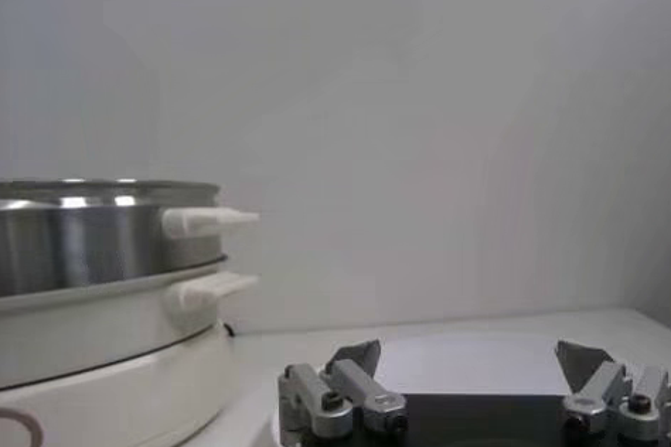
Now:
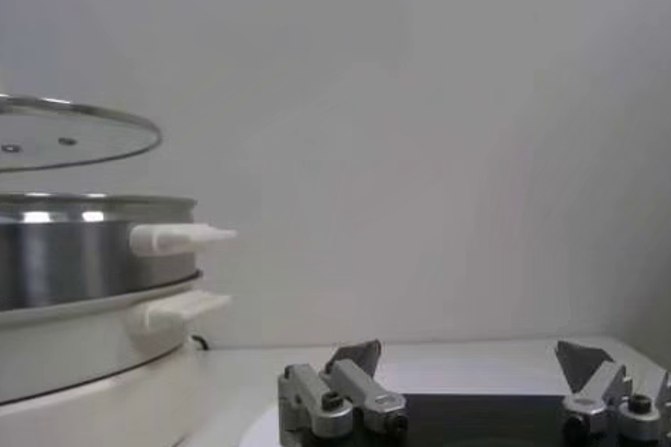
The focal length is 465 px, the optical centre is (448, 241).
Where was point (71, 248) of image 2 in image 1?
[107, 231]
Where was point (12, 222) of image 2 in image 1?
[51, 208]
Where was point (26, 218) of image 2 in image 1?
[64, 203]
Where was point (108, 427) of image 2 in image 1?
[151, 401]
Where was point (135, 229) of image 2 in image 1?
[166, 213]
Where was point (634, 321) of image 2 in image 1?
[649, 291]
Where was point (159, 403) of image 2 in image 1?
[195, 379]
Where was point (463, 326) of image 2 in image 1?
[480, 302]
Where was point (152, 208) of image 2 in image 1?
[178, 192]
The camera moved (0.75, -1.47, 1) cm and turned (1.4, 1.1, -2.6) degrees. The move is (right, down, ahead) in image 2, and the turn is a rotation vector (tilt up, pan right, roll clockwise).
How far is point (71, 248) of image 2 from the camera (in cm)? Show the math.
Same point in image 1: (107, 231)
Lens distortion: small
With the camera's turn undone = (107, 231) rotated by (-1.4, -1.1, 2.6) degrees = (94, 226)
Disparity in x = 94 - 71 = 23 px
Pixels from centre = 94 - 448 = -354 px
Depth = (focal length * move right - pixels from centre * move ahead) / disparity = (465 * 0.75 - (-354) * 1) / 23 = (348.75 - (-354)) / 23 = 702.75 / 23 = 30.6 cm
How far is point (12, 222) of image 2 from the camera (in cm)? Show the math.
Same point in image 1: (51, 208)
Lens distortion: small
With the camera's turn undone = (51, 208) rotated by (-1.4, -1.1, 2.6) degrees = (38, 201)
Disparity in x = 38 - 12 = 26 px
Pixels from centre = 38 - 448 = -410 px
Depth = (focal length * move right - pixels from centre * move ahead) / disparity = (465 * 0.75 - (-410) * 1) / 26 = (348.75 - (-410)) / 26 = 758.75 / 26 = 29.2 cm
